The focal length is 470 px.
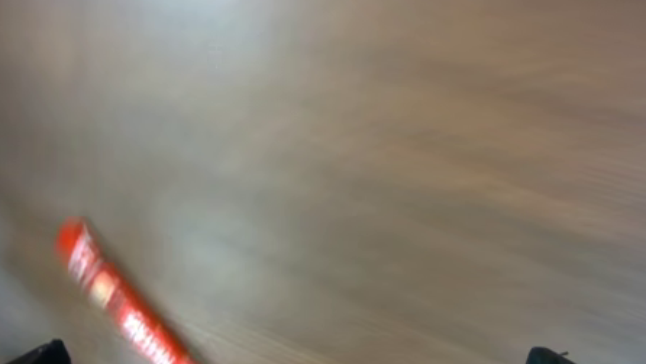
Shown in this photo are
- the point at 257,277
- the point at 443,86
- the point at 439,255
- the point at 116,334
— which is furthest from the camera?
the point at 116,334

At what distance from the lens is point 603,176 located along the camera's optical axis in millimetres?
221

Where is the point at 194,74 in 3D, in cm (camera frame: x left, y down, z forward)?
(7.4, -6.1, 26.8)

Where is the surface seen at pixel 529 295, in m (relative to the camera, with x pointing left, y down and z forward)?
(-0.106, 0.058, 0.245)

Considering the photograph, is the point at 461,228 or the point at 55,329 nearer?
the point at 461,228

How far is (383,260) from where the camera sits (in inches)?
10.38

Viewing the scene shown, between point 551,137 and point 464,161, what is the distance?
0.04 metres

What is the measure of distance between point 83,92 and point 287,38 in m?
0.14

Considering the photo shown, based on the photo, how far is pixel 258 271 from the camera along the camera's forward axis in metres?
0.29

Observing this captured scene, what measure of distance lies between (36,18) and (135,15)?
76 mm

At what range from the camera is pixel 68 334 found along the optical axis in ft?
1.18

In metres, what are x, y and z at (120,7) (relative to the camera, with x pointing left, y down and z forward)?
(0.119, -0.102, 0.271)

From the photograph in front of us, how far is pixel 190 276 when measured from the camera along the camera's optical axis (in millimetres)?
307

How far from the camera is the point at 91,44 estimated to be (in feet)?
0.93

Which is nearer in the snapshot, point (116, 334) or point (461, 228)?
point (461, 228)

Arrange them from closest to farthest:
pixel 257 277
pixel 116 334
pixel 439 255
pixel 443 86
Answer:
pixel 443 86, pixel 439 255, pixel 257 277, pixel 116 334

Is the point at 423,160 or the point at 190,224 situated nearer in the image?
the point at 423,160

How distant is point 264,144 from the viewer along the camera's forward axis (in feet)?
0.88

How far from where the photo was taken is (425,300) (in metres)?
0.26

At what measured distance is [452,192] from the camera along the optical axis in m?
0.24

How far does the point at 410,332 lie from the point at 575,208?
0.360ft

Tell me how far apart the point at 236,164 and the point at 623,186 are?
195 mm

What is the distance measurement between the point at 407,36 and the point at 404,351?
175mm
